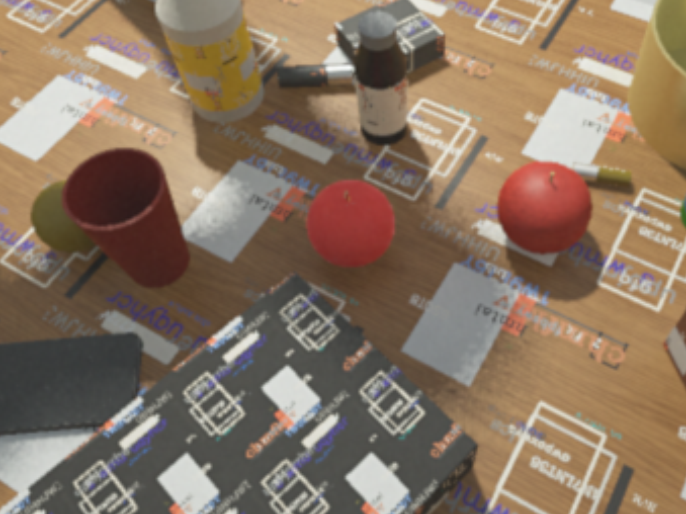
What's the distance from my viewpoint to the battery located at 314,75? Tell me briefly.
Close to 68.5 centimeters.
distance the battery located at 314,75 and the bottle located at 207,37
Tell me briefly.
Roughly 11.9 centimeters in a straight line.
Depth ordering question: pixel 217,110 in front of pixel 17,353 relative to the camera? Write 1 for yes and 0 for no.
0
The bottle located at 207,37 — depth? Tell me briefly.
Roughly 60.1 centimeters from the viewpoint.
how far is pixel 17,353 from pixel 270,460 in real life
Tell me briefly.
I'd say 23.5 centimeters.
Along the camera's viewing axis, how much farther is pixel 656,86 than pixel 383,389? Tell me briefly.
10.4 centimeters behind.
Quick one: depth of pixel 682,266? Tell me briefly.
56.6 centimeters.
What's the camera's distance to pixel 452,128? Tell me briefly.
Estimated at 66.1 centimeters.
